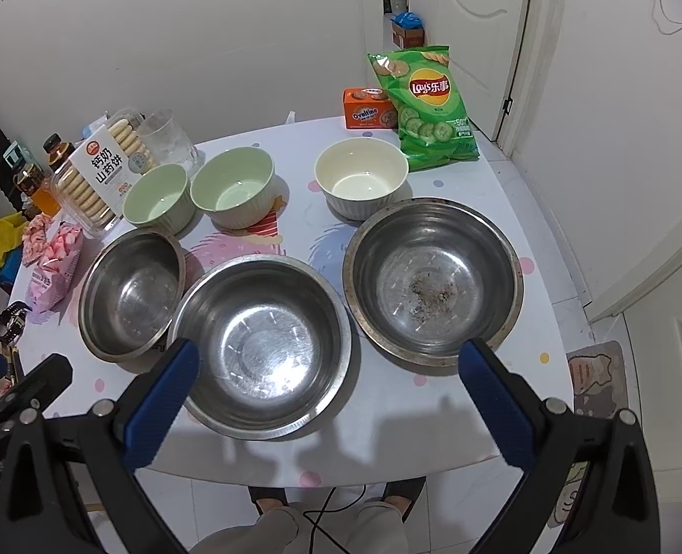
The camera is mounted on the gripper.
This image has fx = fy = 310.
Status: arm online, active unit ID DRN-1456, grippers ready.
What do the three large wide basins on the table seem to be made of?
They seem to be made of shiny metal, probably stainless steel.
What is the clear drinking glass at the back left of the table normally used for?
Holding drinks
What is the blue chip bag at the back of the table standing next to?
The chip bag is actually green, and it stands next to a small orange box.
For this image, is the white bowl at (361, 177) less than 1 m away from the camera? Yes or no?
Yes.
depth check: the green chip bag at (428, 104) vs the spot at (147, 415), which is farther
The green chip bag at (428, 104).
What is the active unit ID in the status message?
The active unit ID is DRN-1456.
